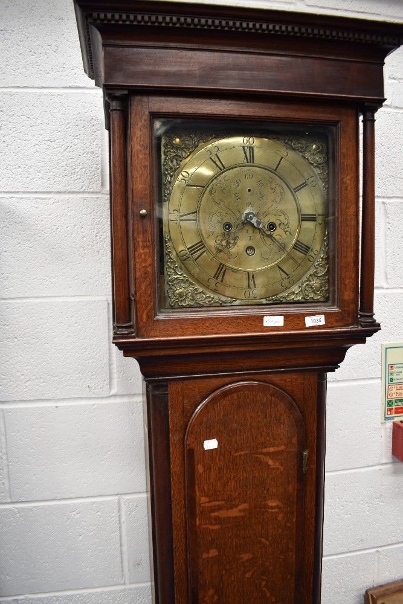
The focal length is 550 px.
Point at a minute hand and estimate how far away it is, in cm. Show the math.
Position in the image: (278, 243)
Edges: (261, 227), (299, 264)
Size in pixels = sqrt((299 - 261)**2 + (264 - 227)**2) = 53 px
Real size ~ 9.3 cm
Depth = focal length * real size / size in pixels = 550 * 9.3 / 53 = 96.5 cm
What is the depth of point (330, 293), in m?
0.986
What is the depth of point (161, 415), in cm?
97.6
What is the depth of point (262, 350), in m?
0.968
